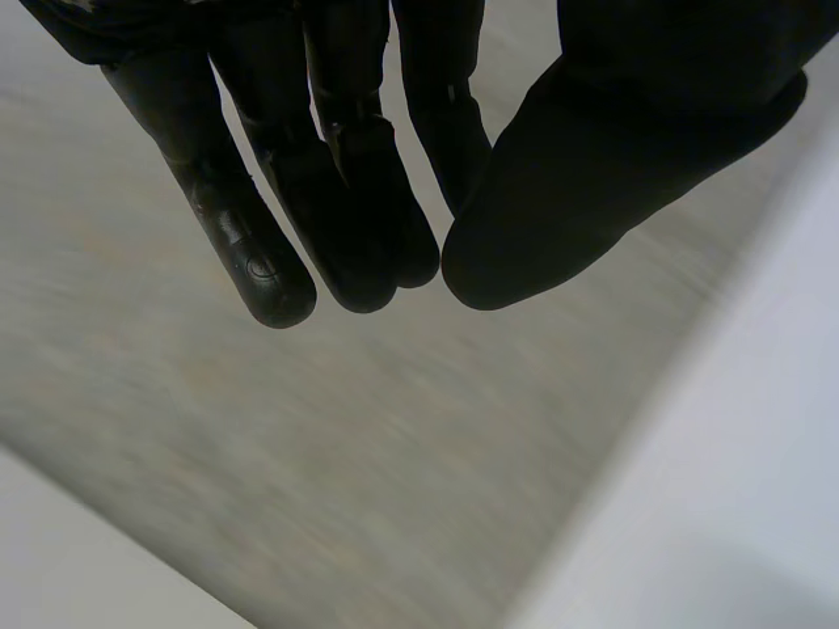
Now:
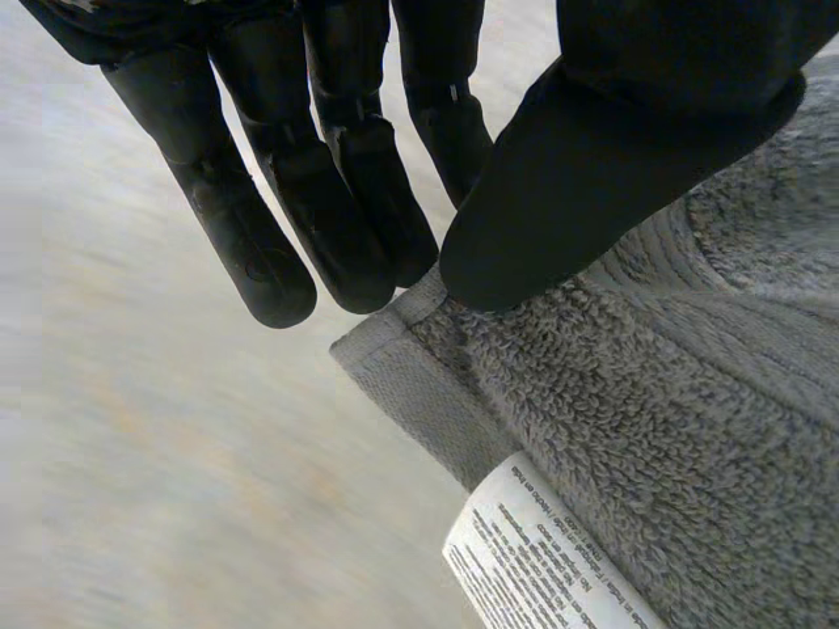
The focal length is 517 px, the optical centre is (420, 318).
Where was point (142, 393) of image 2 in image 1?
[92, 213]
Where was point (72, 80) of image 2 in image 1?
out of view
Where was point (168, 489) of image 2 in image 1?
[146, 288]
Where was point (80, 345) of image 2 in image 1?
[11, 179]
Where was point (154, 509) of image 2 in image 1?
[138, 306]
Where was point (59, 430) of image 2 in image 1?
[23, 259]
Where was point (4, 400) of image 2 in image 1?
out of view
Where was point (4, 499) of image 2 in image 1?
out of view
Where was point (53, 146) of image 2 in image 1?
out of view
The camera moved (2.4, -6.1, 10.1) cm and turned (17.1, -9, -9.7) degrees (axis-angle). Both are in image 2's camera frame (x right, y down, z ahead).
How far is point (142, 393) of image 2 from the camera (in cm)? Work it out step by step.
Same point in image 1: (92, 213)
Lens distortion: small
With the camera's turn undone = (92, 213) rotated by (-17.1, 9, 9.7) degrees = (211, 329)
Parallax in x = 211 - 142 = 69 px
Pixels from centre = 211 - 420 = -209 px
Depth = (focal length × move right - pixels from centre × move ahead) / parallax = (517 × 2.4 - (-209) × 10.1) / 69 = (1240.8 - (-2110.9)) / 69 = 3351.7 / 69 = 48.6 cm
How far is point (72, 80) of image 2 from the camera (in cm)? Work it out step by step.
Same point in image 1: out of view, so can't triangulate
Depth by eye ≈ 61.8 cm
